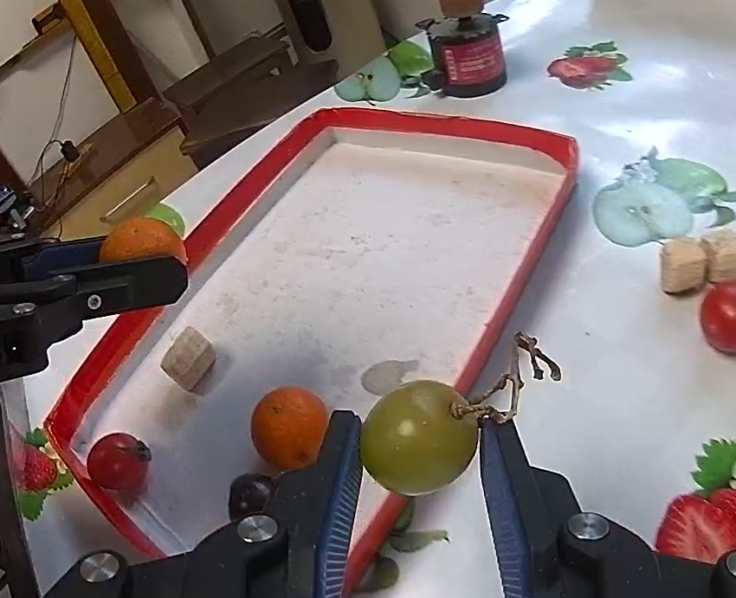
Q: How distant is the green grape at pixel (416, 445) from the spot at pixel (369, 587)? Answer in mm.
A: 116 mm.
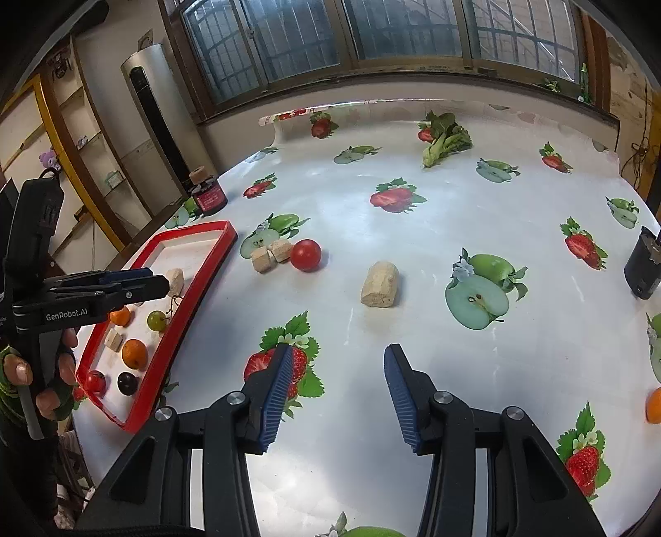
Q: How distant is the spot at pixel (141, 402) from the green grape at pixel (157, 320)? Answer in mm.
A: 107 mm.
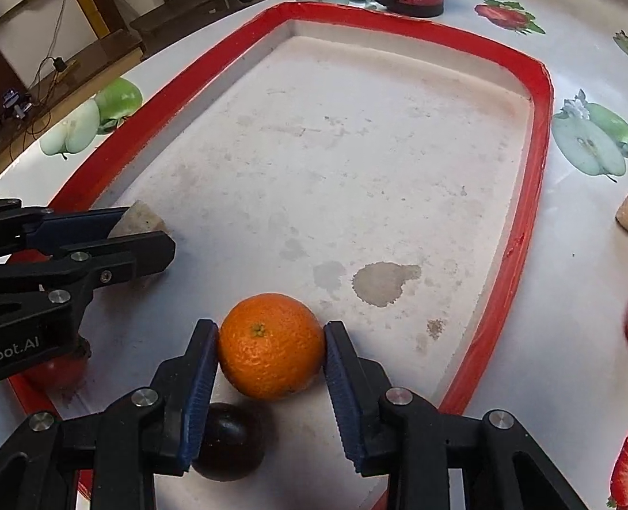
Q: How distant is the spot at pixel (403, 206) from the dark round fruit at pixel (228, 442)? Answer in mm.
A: 121 mm.
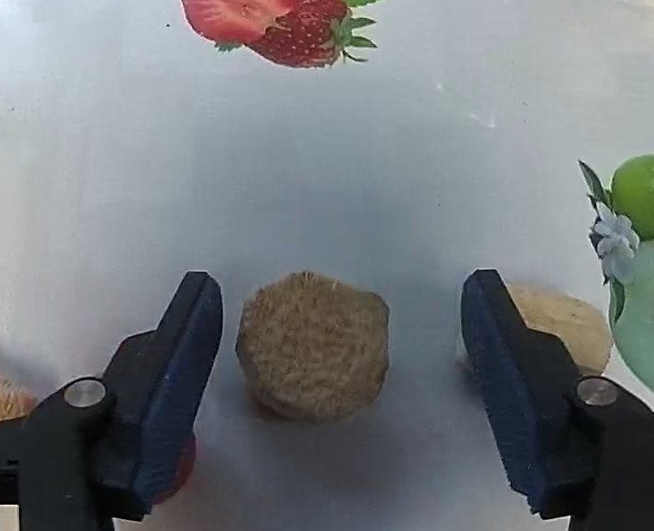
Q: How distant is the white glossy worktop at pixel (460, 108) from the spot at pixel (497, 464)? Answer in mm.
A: 114 mm.
